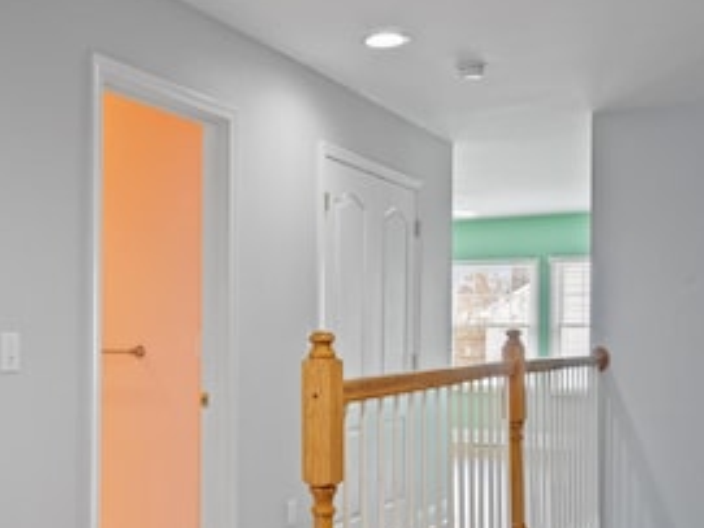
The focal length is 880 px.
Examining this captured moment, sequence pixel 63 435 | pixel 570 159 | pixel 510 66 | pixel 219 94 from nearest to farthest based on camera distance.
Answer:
pixel 63 435 → pixel 219 94 → pixel 510 66 → pixel 570 159

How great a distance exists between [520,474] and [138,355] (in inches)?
67.9

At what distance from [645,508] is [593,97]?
2.24 metres

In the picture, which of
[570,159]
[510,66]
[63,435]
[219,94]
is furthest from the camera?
[570,159]

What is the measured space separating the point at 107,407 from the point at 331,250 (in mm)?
1320

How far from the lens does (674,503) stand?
5.00 metres

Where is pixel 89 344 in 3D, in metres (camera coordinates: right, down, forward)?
(-0.86, 0.26, 2.81)

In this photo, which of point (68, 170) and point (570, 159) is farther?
point (570, 159)

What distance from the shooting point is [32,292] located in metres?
2.60

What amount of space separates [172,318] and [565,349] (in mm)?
6610

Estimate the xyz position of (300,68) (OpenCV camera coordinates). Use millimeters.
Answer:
(-260, -893, 4258)

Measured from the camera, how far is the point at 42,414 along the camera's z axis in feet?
8.57

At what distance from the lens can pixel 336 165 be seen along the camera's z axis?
454 centimetres

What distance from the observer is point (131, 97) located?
3.17m

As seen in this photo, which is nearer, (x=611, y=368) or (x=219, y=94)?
(x=219, y=94)

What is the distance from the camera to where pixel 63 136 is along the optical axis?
109 inches

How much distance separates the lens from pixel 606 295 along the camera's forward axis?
5.34 metres

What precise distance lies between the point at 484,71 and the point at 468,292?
5838 millimetres

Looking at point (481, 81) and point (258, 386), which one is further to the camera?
point (481, 81)

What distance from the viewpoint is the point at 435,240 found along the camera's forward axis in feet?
18.6

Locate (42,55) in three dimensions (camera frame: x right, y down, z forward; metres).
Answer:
(-0.96, -0.64, 2.72)

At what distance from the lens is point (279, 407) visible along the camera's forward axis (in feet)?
12.9

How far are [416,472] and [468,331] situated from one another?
7.54 meters
